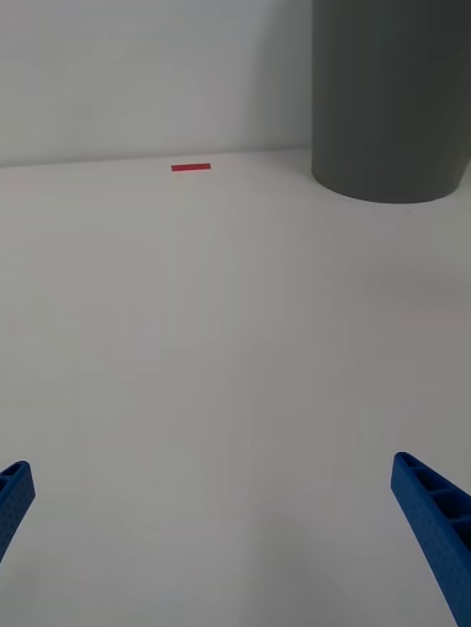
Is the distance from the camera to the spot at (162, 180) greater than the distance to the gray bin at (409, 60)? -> Yes.
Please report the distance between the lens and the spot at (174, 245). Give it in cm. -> Roughly 42.1 cm.
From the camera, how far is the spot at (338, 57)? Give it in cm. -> Roughly 43.7 cm.
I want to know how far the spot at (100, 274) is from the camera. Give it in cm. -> Roughly 38.5 cm.
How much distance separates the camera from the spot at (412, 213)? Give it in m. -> Roughly 0.469 m.
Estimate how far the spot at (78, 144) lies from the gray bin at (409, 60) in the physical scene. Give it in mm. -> Roughly 381 mm.
